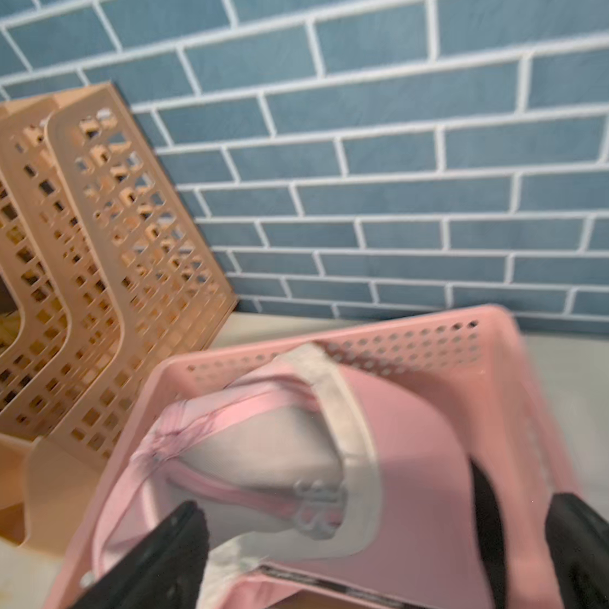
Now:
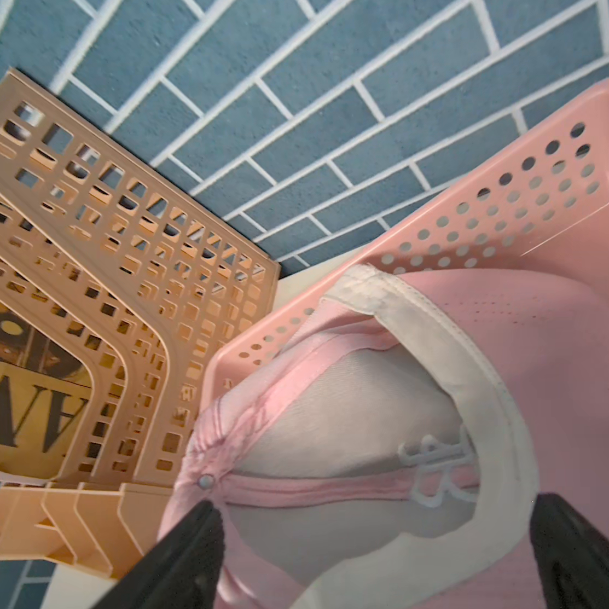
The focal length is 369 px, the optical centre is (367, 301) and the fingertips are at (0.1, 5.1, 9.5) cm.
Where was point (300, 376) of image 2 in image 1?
[246, 408]
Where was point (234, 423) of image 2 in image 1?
[190, 423]
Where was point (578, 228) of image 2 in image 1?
[457, 379]
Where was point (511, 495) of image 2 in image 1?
[357, 534]
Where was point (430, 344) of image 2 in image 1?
[341, 420]
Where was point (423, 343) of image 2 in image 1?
[337, 417]
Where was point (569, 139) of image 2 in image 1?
[467, 326]
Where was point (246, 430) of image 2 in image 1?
[195, 432]
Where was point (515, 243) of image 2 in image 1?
[417, 372]
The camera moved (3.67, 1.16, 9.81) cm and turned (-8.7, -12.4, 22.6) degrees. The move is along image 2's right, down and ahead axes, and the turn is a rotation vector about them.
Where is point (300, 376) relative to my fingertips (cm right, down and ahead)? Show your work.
Same point in image 1: (246, 408)
Lens distortion: small
Without the rotation = (246, 408) rotated by (8.7, 12.4, -22.6) degrees = (366, 368)
Parallax in x = 366 - 300 = 66 px
Pixels from centre = 366 - 367 = -1 px
Depth = (focal length * move right - pixels from centre * move ahead) / parallax = (369 * 3.67 - (-1) * 9.81) / 66 = (1354.23 - (-9.81)) / 66 = 1364.04 / 66 = 20.7 cm
Right of the camera ~ -3.8 cm
Down from the camera ~ 3.9 cm
From the fingertips = (right, down, depth) - fingertips = (-3.8, 3.9, 20.7) - (0.1, 5.1, 9.5) = (-3.9, -1.2, 11.2) cm
Between the fingers? no
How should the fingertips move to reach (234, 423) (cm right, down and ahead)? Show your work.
Same point in image 1: (190, 423)
Lens distortion: small
Without the rotation = (190, 423) rotated by (8.7, 12.4, -22.6) degrees = (327, 396)
Parallax in x = 327 - 234 = 93 px
Pixels from centre = 327 - 367 = -40 px
Depth = (focal length * move right - pixels from centre * move ahead) / parallax = (369 * 3.67 - (-40) * 9.81) / 93 = (1354.23 - (-392.4)) / 93 = 1746.63 / 93 = 18.8 cm
Right of the camera ~ -6.8 cm
Down from the camera ~ 5.8 cm
From the fingertips = (right, down, depth) - fingertips = (-6.8, 5.8, 18.8) - (0.1, 5.1, 9.5) = (-6.9, 0.7, 9.3) cm
Between the fingers? no
